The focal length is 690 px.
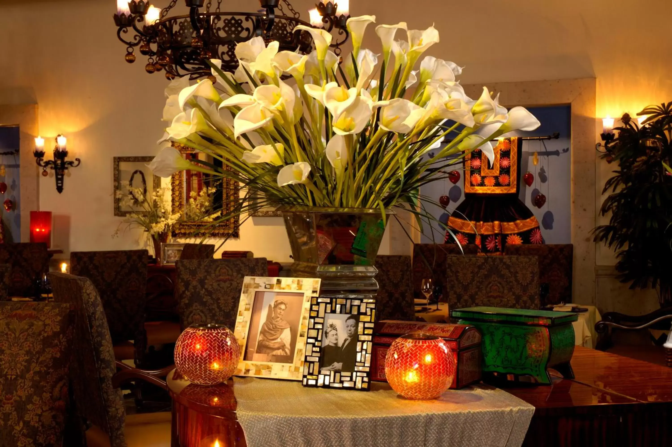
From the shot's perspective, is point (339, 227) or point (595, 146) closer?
point (339, 227)

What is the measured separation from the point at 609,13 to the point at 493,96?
1358 millimetres

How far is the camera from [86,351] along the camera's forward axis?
2.54 m

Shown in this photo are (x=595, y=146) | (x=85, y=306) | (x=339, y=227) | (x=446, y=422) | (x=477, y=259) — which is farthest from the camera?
(x=595, y=146)

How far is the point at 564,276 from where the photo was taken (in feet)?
20.4

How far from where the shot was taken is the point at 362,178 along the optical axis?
4.91ft

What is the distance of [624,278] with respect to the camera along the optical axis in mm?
6379

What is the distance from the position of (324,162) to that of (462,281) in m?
2.67

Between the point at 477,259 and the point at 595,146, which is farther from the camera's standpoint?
the point at 595,146

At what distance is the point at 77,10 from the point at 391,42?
7.13m

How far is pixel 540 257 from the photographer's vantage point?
246 inches

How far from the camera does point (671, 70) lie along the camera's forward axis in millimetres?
6609

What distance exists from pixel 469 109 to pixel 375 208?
294 millimetres

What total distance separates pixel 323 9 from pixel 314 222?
251cm

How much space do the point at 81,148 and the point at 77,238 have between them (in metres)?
0.98

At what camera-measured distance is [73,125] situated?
7617 millimetres

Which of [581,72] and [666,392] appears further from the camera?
[581,72]

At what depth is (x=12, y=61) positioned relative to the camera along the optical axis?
781cm

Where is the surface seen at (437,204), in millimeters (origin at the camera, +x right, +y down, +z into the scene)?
(225, -43, 1546)

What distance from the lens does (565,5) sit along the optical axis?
266 inches

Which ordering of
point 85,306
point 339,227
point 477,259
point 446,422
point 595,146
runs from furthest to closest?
1. point 595,146
2. point 477,259
3. point 85,306
4. point 339,227
5. point 446,422

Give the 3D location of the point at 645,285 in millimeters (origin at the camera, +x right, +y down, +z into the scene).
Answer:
(2834, 568, 6348)

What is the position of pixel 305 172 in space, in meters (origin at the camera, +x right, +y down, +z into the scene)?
(-0.06, -0.10, 1.36)
